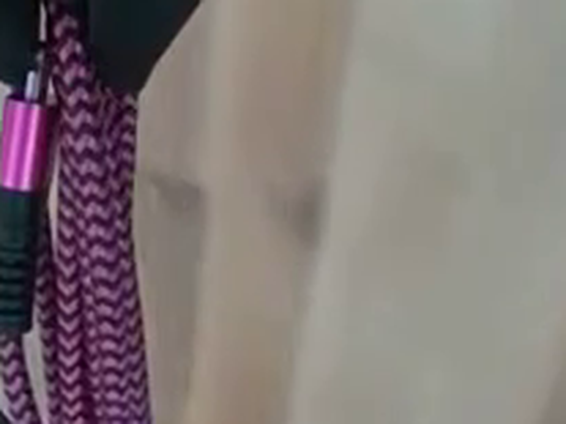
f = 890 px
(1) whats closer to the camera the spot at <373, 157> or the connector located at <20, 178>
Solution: the connector located at <20, 178>
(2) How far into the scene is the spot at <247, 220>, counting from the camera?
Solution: 33.0 cm
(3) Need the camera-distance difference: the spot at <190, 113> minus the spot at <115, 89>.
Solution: 21.3 cm
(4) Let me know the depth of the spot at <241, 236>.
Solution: 33.4 cm
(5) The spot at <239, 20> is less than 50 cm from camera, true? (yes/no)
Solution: yes
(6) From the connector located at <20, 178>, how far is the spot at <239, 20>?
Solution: 20.1 cm
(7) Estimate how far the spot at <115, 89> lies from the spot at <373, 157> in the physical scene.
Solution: 20.5 cm
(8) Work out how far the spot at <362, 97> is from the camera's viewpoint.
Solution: 29.1 cm
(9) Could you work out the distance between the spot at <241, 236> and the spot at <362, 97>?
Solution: 7.5 cm
